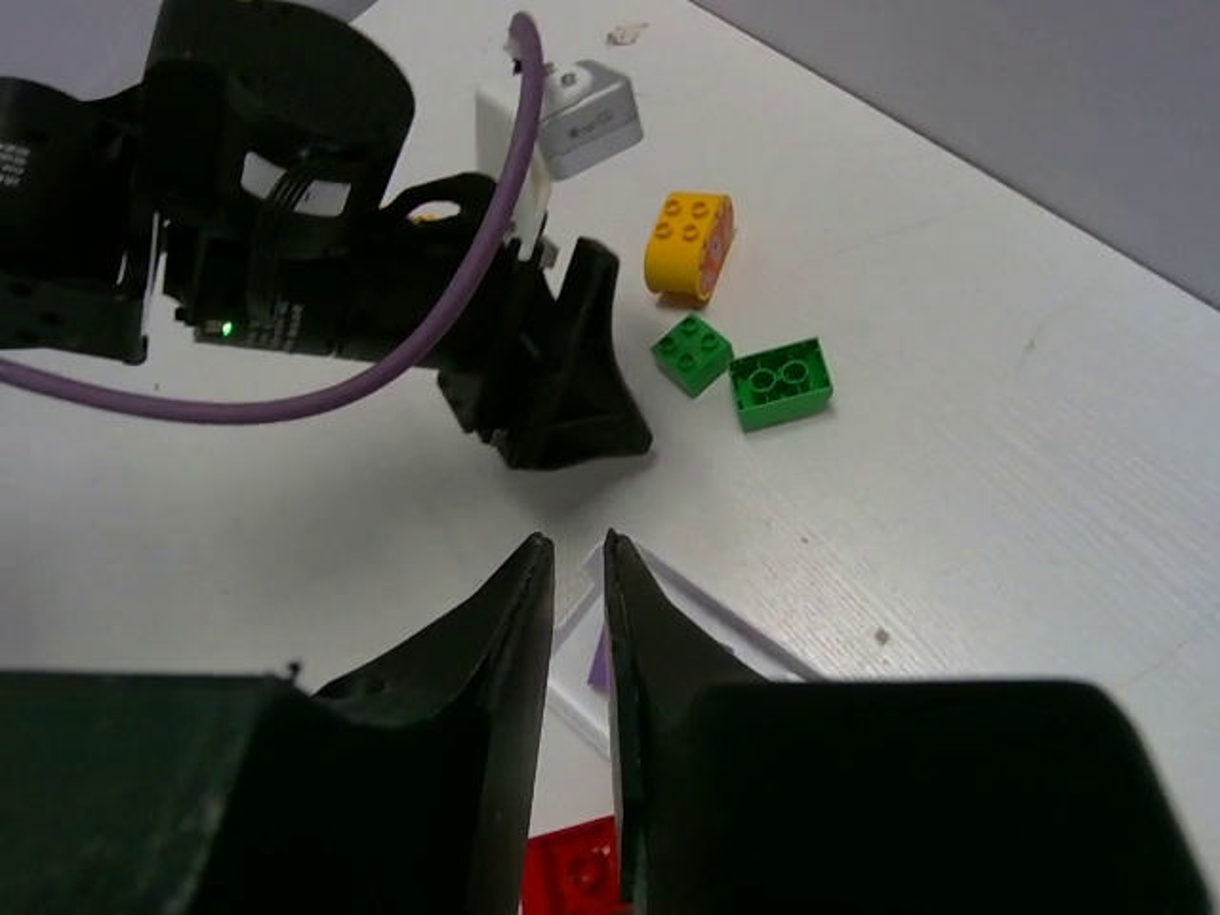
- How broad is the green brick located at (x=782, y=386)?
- Approx. 4.8 cm
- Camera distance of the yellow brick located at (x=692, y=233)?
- Approx. 40.0 cm
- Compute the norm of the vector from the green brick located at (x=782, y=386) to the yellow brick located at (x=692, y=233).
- Approx. 9.7 cm
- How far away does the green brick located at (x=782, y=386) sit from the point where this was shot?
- Approx. 37.7 cm
